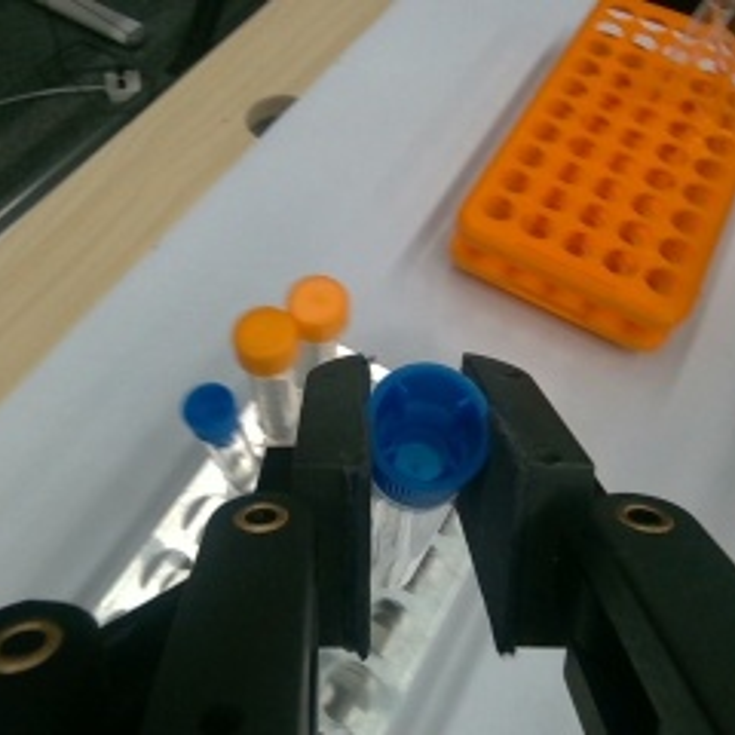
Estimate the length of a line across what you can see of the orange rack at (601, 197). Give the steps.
Real size ≈ 12.1 cm
Opposite edges: (515, 127), (727, 207)
Size in the image = sqrt((727 - 515)^2 + (207 - 127)^2) = 227 px
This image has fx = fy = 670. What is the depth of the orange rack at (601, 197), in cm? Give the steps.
Distance = focal length * real size / size in the image = 670 * 12.1 / 227 = 35.7 cm
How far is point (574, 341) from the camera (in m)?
0.36
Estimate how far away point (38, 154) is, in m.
1.33
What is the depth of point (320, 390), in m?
0.10
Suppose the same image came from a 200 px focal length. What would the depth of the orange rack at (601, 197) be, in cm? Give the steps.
Distance = focal length * real size / size in the image = 200 * 12.1 / 227 = 10.7 cm
